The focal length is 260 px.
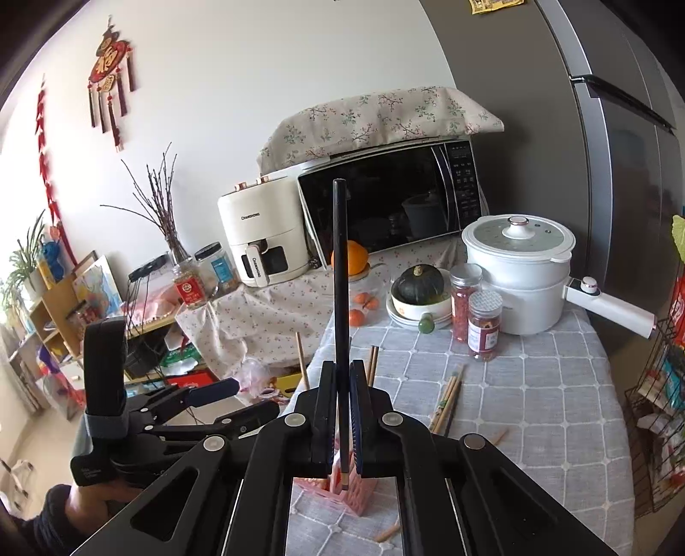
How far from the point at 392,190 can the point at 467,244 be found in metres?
0.24

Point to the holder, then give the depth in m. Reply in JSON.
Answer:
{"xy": [359, 491], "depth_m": 0.245}

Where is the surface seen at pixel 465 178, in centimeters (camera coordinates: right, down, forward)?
(30.1, -30.7, 55.9)

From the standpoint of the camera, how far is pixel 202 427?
0.14 metres

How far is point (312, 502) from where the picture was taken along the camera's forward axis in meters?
0.28

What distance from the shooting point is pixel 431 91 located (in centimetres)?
44.2

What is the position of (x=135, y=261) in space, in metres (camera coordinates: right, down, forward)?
(-0.922, -0.173, 0.888)

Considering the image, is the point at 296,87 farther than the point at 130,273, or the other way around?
the point at 130,273

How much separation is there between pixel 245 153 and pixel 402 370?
84.2cm

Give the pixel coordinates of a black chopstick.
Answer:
(340, 273)

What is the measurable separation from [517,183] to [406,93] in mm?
421

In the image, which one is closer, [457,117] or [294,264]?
[457,117]

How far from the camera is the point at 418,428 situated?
0.07 m

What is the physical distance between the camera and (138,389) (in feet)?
3.00

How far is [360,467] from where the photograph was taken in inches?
2.65

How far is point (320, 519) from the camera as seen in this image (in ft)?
0.85

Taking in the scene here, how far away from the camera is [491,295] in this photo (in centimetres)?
38.0

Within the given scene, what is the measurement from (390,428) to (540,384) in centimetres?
40.4

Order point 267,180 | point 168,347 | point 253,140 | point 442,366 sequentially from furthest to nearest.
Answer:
point 168,347
point 253,140
point 267,180
point 442,366
